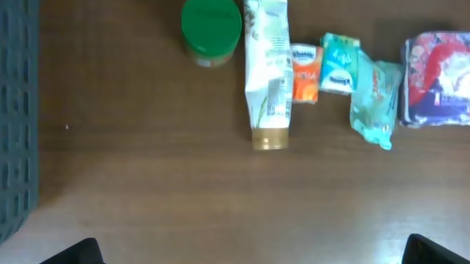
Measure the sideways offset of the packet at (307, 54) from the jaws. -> Right: 6.9 cm.
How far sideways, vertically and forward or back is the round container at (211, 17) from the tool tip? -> Left: 4.8 cm, up: 5.3 cm, forward: 28.6 cm.
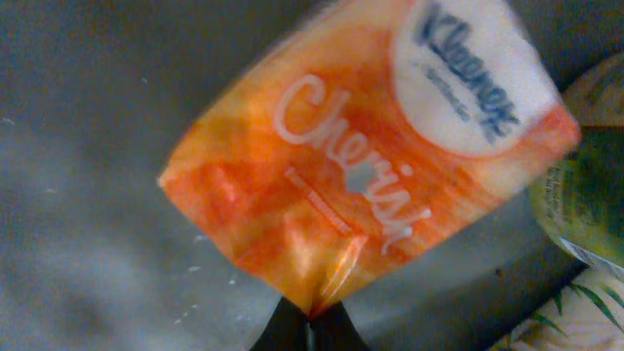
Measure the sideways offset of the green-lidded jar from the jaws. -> Right: 6.7 cm.
